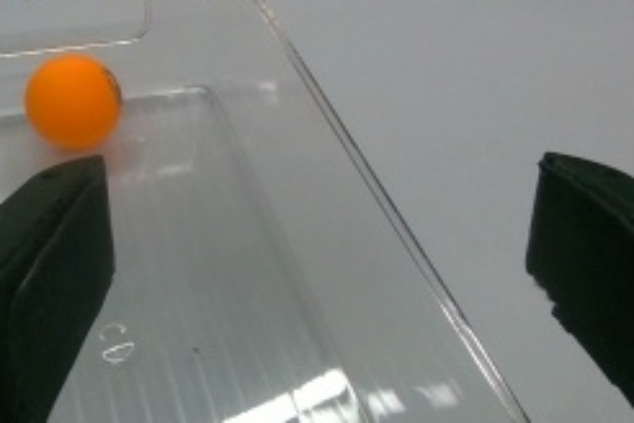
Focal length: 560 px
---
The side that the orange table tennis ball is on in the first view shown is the left.
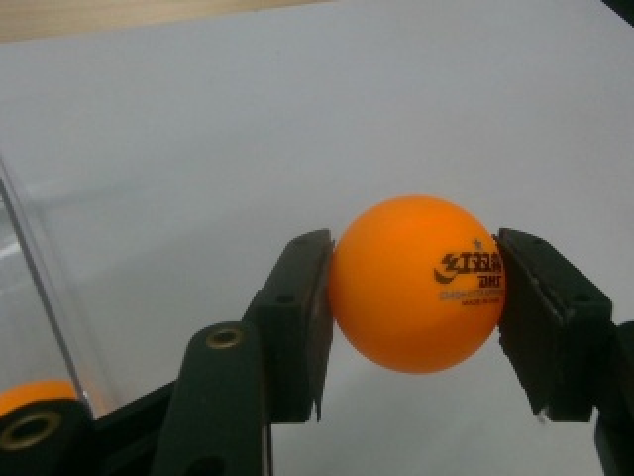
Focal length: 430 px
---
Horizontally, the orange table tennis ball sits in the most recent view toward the right.
